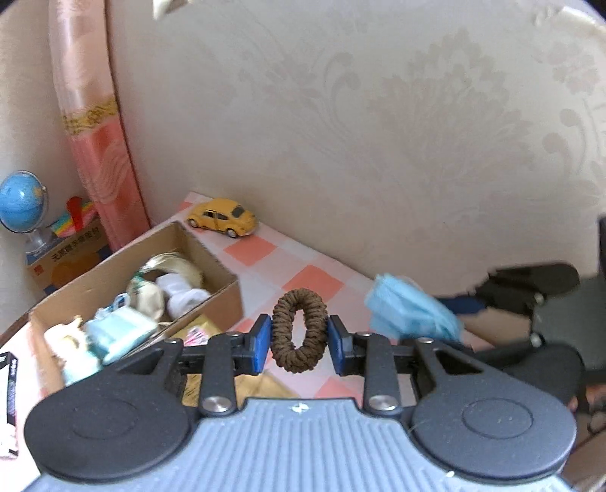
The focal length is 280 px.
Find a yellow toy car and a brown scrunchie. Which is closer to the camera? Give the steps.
Yellow toy car: pixel (219, 214), depth ≈ 39.8 cm
Brown scrunchie: pixel (299, 359), depth ≈ 13.7 cm
Comparison: 13.7 < 39.8
Closer: brown scrunchie
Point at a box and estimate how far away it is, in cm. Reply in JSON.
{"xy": [95, 289], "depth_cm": 26.8}
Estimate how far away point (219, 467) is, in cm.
4.0
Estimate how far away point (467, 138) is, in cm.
19.8
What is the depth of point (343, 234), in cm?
35.0
